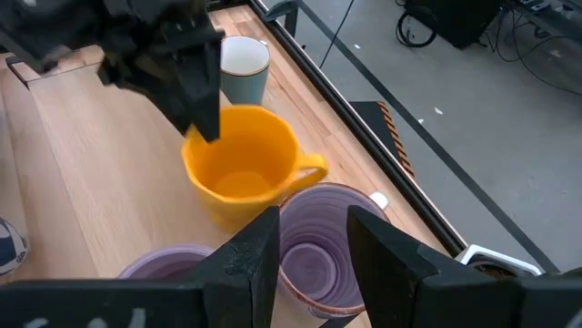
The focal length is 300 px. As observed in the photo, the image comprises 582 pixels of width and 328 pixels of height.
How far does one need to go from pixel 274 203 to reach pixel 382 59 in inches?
86.90

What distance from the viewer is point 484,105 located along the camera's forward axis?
6.746 ft

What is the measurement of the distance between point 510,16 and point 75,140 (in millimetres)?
3402

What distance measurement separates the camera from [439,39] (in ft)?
7.923

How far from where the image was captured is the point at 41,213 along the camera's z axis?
417 millimetres

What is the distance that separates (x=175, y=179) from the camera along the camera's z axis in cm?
31.6

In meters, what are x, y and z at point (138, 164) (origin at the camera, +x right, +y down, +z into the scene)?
(-0.162, -0.002, 0.317)

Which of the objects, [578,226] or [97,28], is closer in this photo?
[97,28]

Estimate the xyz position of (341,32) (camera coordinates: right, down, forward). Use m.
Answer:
(0.408, -1.035, 2.273)

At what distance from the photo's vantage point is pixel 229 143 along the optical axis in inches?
10.37

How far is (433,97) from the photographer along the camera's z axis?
202.5 centimetres

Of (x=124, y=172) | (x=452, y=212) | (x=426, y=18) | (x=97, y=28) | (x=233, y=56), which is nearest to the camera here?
(x=97, y=28)

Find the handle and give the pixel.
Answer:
[308,170]

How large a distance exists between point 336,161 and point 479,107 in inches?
77.89

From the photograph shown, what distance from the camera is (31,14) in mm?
160

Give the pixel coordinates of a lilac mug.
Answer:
[314, 248]

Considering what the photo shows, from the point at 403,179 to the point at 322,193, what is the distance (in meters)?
0.366

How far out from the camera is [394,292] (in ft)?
0.230

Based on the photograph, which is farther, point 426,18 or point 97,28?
point 426,18
